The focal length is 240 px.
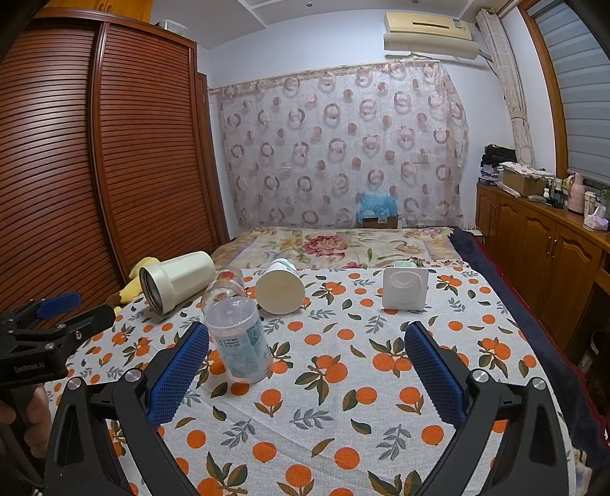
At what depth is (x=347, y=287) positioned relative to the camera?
39.0 cm

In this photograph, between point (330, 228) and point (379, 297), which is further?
point (330, 228)

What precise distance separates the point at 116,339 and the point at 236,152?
223.4 centimetres

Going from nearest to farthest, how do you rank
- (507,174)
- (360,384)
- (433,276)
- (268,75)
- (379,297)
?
(360,384) < (379,297) < (433,276) < (507,174) < (268,75)

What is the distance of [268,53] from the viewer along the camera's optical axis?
178.1 centimetres

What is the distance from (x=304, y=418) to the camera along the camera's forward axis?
181 millimetres

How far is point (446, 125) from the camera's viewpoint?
164.4 centimetres

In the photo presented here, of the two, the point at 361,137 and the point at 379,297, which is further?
the point at 361,137

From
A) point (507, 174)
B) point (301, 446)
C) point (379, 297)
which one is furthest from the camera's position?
point (507, 174)

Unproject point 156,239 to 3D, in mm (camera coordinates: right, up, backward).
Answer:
(-703, 46, -997)

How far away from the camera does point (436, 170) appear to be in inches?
71.40

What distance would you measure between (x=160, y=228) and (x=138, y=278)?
486 mm

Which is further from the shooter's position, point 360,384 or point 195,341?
point 360,384

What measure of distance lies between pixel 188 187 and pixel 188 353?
1340 millimetres

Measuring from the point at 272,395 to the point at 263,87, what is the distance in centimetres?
241.9

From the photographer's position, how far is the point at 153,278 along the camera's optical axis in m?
0.33

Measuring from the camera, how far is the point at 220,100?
202.6 cm

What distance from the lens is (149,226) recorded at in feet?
3.12

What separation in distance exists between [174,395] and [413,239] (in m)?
1.39

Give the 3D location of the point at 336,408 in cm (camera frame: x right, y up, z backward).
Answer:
(2.9, -14.8, -18.8)

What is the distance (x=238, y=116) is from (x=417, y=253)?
6.646 ft

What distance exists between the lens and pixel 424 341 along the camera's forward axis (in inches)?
3.42

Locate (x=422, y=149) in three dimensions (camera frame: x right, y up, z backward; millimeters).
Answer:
(1011, 864, -1797)
